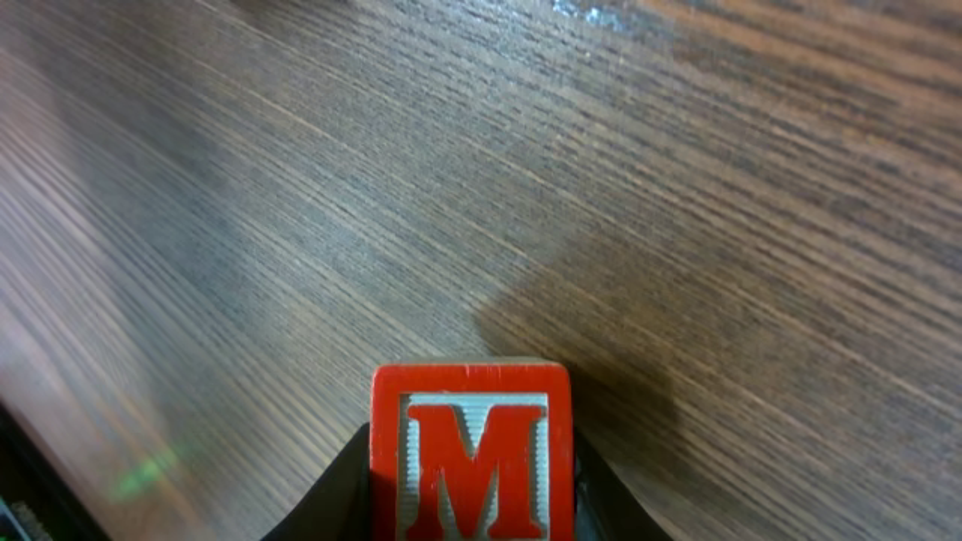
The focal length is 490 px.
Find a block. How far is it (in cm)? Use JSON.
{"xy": [472, 453], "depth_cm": 7.3}
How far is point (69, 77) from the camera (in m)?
0.166
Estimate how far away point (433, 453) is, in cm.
7.3
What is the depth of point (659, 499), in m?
0.095
